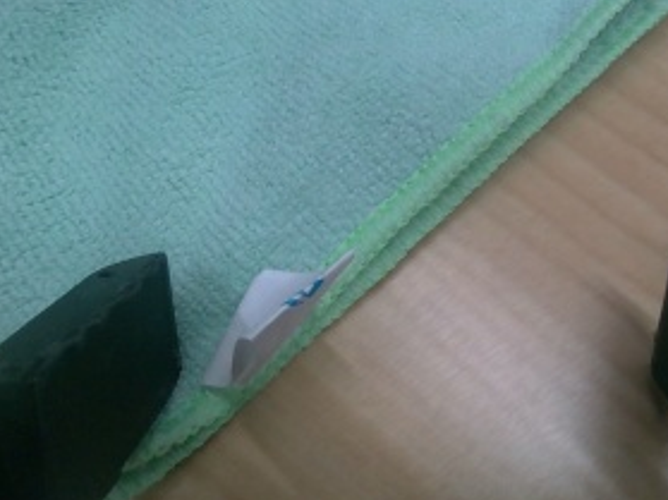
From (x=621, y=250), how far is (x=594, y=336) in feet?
0.07

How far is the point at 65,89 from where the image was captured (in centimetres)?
11.2

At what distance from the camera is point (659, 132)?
115 millimetres

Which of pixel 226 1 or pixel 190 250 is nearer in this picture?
pixel 190 250

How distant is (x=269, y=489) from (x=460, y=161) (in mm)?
75

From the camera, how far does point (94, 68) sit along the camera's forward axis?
11.5 centimetres

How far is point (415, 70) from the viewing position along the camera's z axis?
122 mm

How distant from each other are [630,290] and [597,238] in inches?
0.50

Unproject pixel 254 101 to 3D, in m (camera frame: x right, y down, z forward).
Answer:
(-0.016, -0.031, 0.108)

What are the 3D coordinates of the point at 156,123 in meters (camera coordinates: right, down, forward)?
(-0.035, -0.026, 0.107)

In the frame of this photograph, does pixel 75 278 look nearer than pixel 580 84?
Yes

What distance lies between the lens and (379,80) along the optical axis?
0.366ft

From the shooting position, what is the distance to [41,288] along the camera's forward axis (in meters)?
0.10

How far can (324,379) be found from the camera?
100 mm

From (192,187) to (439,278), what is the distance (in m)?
0.05

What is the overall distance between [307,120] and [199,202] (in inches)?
1.05

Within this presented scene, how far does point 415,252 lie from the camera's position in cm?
10.9

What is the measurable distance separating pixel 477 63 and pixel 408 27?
0.74 inches

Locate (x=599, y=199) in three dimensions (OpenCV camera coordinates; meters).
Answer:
(0.058, -0.011, 0.110)

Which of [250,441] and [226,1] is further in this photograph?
[226,1]

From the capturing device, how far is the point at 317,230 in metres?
0.10
